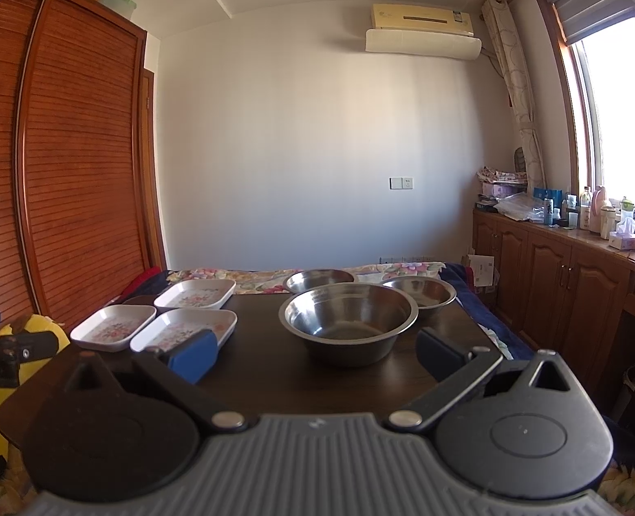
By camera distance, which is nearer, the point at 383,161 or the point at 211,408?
the point at 211,408

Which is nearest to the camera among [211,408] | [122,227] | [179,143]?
[211,408]

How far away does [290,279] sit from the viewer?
525 millimetres

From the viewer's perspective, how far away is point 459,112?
6.441 ft

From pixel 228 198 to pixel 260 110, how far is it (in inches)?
28.63

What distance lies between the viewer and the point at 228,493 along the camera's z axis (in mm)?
37

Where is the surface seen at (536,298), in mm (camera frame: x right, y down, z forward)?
(1199, 219, 1321)

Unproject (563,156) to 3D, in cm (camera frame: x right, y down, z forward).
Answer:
(156.2, -65.2, 135.3)

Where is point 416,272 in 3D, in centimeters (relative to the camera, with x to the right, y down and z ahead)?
(48.2, 7.1, 141.2)

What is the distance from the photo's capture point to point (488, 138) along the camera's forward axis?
1984 mm

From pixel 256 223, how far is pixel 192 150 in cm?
80.7

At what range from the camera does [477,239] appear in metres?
2.086

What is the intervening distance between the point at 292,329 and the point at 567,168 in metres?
1.994

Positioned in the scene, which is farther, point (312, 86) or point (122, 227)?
point (312, 86)

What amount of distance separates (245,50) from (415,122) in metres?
1.461

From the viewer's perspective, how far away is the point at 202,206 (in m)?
2.269

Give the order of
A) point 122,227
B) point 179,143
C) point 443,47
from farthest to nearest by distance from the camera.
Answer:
1. point 179,143
2. point 443,47
3. point 122,227

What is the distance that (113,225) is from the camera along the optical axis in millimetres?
1092

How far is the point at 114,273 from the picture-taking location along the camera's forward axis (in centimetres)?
109.0

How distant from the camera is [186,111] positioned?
2.089 m

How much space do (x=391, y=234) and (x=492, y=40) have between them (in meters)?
1.846

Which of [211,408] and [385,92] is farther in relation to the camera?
[385,92]

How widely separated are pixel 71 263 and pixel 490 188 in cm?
242.7
